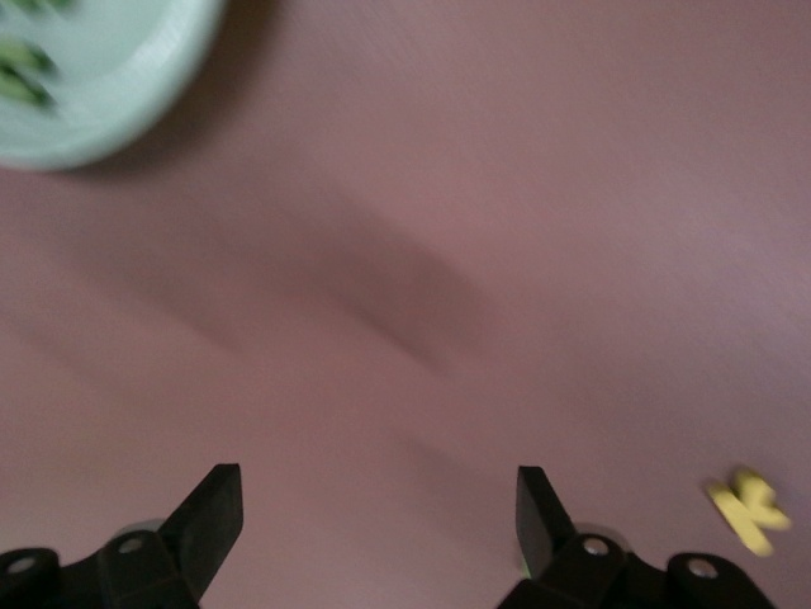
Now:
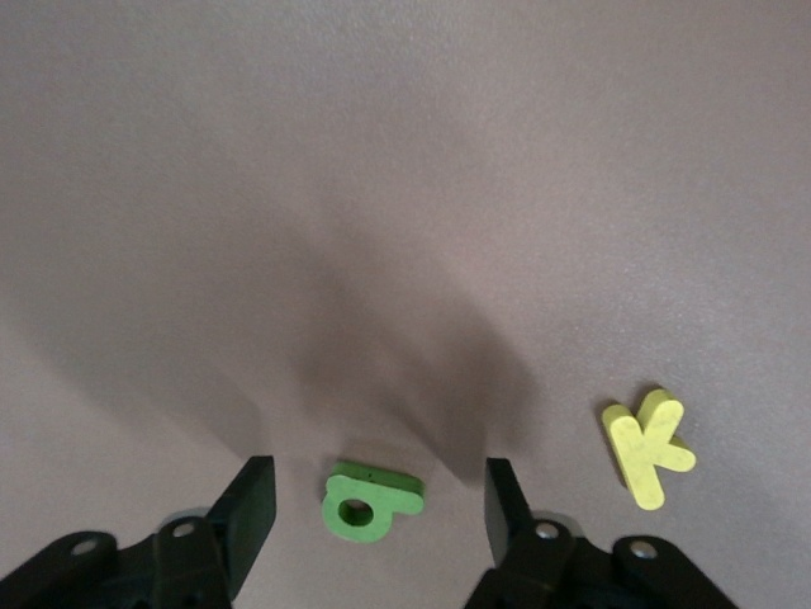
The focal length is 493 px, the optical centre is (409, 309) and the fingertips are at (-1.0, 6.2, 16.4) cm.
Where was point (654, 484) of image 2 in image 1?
[762, 539]
